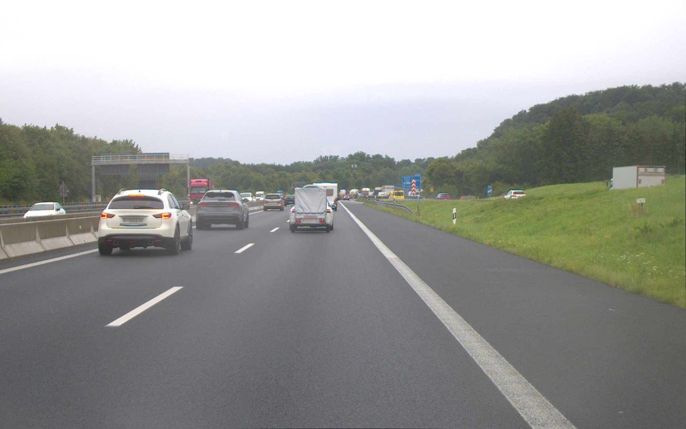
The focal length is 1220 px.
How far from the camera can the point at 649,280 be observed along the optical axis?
1993 centimetres

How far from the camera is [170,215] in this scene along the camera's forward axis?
29319 mm

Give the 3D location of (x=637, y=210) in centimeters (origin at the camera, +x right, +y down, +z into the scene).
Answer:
(1034, 1, 4270)

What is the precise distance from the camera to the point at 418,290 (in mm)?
19034

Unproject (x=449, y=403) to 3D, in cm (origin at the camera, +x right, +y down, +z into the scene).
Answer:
(80, 141, 897)

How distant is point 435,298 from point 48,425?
33.5 feet

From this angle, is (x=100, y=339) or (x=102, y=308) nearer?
(x=100, y=339)

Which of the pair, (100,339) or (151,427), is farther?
(100,339)

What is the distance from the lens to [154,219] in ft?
95.5

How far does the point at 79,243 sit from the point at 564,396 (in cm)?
2141

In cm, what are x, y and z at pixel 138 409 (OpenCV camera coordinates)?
(-144, 141, 869)

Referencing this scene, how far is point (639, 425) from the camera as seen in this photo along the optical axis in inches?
312

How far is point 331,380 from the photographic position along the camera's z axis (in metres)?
9.78

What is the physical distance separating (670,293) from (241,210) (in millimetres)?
34571

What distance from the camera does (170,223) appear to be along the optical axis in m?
29.3

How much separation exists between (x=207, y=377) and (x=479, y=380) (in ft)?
7.31

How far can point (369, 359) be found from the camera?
11.1m

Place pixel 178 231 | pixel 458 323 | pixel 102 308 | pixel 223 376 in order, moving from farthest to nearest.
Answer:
pixel 178 231 > pixel 102 308 > pixel 458 323 > pixel 223 376

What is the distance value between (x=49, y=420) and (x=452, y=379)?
11.0 feet

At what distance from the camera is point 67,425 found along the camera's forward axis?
800cm

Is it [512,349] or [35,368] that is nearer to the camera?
[35,368]

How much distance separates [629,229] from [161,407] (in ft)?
99.0

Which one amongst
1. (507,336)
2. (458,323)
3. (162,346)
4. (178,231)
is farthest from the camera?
(178,231)
